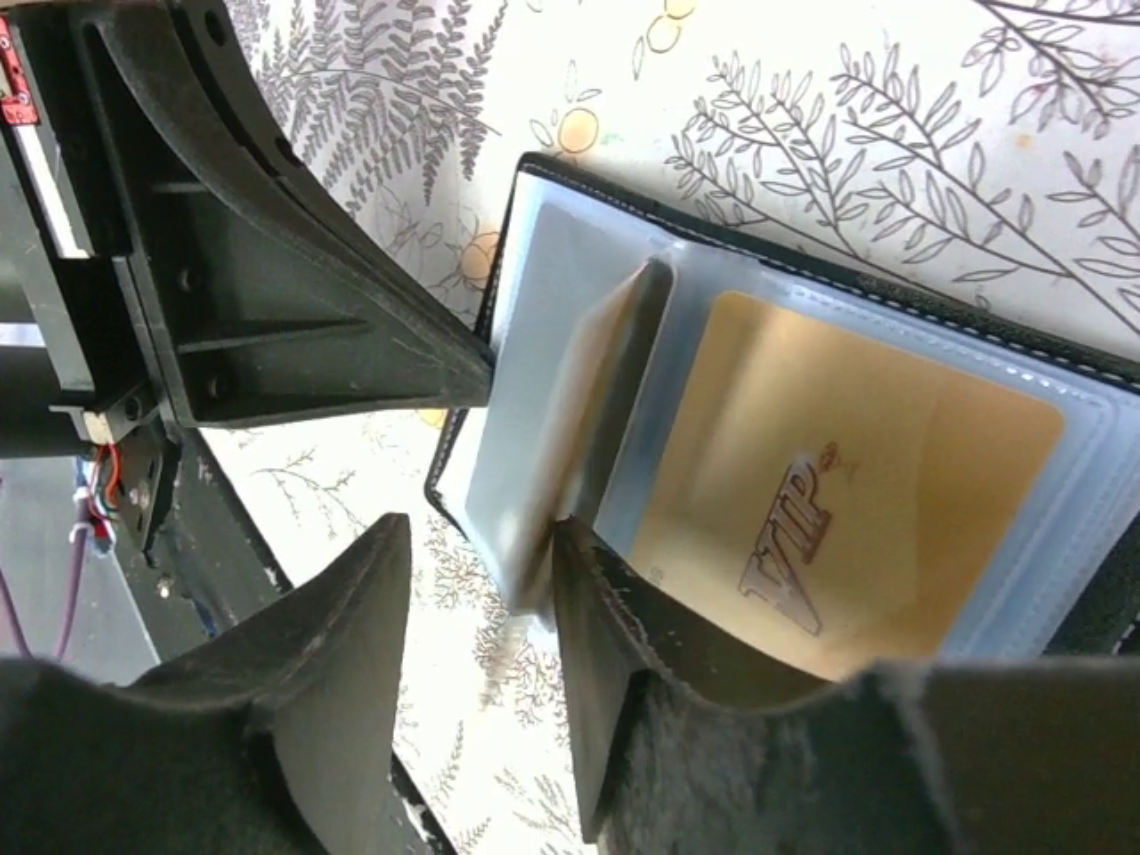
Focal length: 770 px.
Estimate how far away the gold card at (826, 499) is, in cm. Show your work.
Actual span: about 5.9 cm
Edge pixels: (668, 441), (989, 560)
Span in the image = sqrt((989 - 668)^2 + (560 - 441)^2) = 342 px
Distance = focal length * actual span / span in the image = 770 * 5.9 / 342 = 13.3 cm
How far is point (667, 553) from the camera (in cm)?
16.1
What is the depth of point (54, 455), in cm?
42.7
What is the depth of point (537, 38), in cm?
19.9
